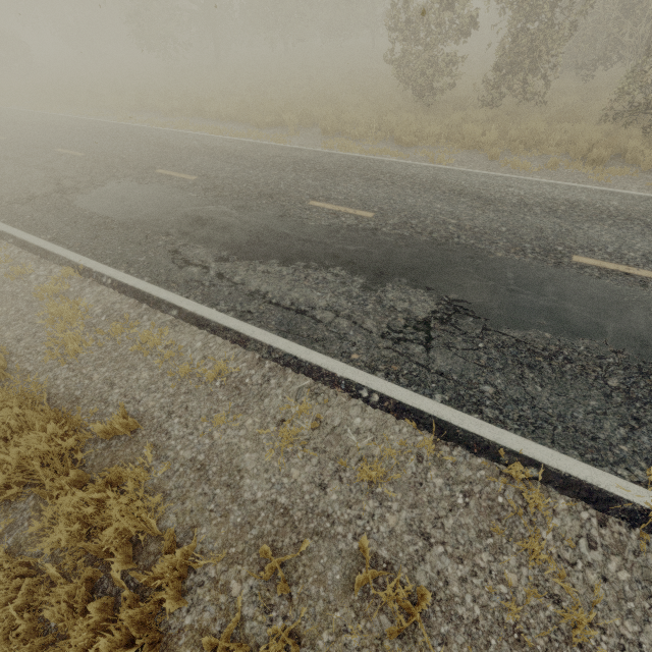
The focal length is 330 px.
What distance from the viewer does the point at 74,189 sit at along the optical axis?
8.33 meters

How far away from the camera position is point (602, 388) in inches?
141

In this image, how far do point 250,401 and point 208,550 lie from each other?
4.90ft

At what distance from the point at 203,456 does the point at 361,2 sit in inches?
1368

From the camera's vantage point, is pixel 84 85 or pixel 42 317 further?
pixel 84 85

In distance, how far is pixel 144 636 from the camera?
2480 millimetres

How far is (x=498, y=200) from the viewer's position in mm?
6906

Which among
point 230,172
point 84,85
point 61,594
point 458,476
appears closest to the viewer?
point 61,594

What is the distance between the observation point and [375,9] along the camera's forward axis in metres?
25.6

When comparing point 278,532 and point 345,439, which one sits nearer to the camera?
point 278,532

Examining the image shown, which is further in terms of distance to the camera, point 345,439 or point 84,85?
point 84,85

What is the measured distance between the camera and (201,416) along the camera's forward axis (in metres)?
3.80

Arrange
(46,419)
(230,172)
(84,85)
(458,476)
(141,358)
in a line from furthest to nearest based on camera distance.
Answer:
(84,85)
(230,172)
(141,358)
(46,419)
(458,476)

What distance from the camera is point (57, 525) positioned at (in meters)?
2.77

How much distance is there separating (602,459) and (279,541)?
3103mm

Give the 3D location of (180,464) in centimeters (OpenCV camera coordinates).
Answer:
(-152, 144, 341)

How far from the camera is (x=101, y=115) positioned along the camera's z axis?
1568 cm

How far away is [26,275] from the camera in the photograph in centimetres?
605

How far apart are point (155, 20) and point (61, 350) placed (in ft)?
90.2

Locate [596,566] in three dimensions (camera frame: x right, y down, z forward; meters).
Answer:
(2.20, 1.96, 2.65)
